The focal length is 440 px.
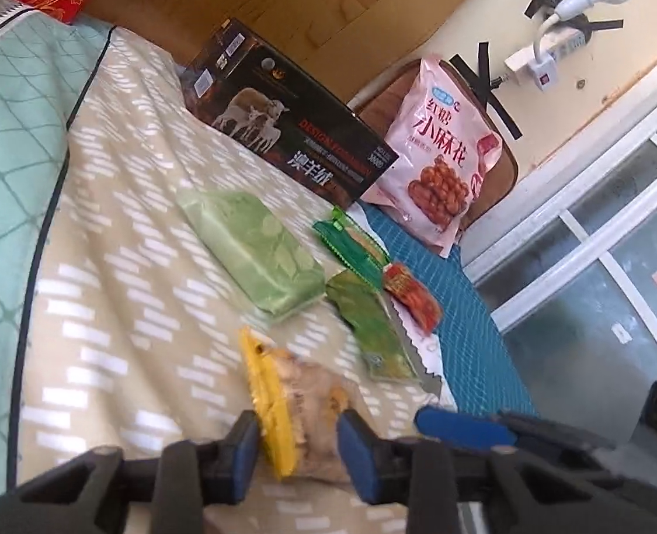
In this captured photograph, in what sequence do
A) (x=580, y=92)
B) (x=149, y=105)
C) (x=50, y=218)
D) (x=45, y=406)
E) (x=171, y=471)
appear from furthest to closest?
(x=580, y=92) → (x=149, y=105) → (x=50, y=218) → (x=45, y=406) → (x=171, y=471)

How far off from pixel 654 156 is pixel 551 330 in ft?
1.402

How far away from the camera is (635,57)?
0.643 meters

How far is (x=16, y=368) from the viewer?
0.101m

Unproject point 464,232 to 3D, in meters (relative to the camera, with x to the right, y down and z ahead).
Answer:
(0.280, -0.076, 0.867)

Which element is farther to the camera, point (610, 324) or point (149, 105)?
point (610, 324)

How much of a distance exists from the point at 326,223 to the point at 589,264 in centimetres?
57.6

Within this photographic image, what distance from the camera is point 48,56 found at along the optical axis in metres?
0.207

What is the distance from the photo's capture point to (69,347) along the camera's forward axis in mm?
111

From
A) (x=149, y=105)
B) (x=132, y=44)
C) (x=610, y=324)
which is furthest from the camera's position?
(x=610, y=324)

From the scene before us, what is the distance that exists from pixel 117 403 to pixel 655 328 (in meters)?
0.740

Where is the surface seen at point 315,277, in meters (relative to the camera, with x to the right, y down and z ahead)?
(-0.007, 0.005, 0.231)

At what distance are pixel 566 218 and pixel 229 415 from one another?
0.812m

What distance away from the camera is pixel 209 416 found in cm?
14.7

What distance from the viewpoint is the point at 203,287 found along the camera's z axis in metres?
0.189

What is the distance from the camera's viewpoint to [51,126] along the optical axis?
0.535ft

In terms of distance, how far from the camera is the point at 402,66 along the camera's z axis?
1.840 ft

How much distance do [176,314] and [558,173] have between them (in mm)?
819

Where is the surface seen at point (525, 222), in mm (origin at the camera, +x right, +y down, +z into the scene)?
(399, -98, 816)

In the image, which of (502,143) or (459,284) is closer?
(459,284)

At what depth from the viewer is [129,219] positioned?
0.600 ft

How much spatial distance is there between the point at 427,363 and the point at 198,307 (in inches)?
8.37
